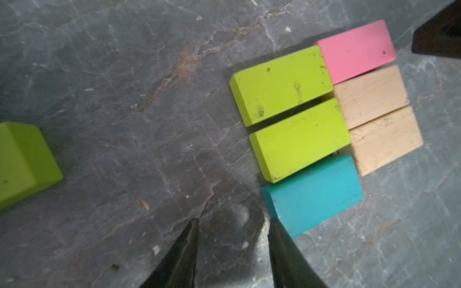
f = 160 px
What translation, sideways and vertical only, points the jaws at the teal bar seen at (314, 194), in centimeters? right: 4.9, up: 1.6
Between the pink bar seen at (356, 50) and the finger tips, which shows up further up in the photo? the pink bar seen at (356, 50)
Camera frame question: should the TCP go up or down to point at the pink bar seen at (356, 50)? up
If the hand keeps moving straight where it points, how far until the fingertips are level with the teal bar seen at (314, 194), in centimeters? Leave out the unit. 1.0
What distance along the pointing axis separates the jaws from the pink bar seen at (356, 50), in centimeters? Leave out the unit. 6.2
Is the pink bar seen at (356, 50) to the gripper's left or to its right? right
